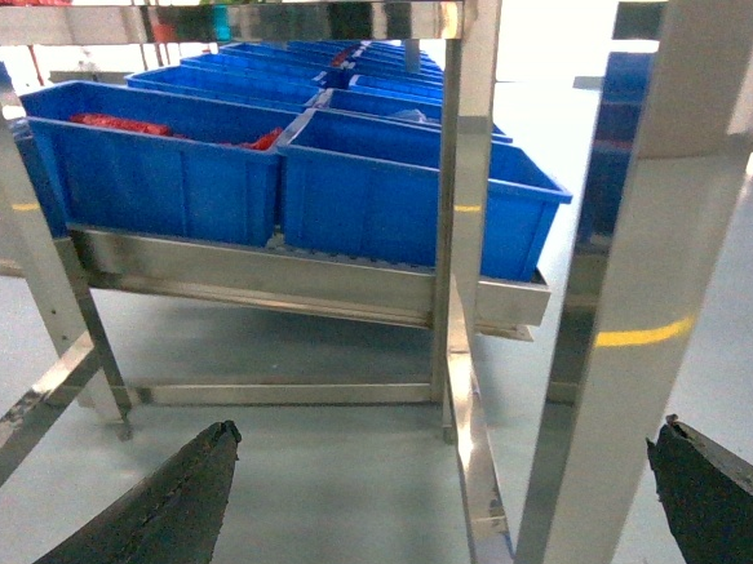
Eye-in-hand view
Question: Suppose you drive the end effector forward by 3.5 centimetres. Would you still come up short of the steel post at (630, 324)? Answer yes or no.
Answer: yes

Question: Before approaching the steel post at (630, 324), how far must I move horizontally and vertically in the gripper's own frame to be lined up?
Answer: The gripper should go 7.5 centimetres to the right and 2.3 centimetres down.

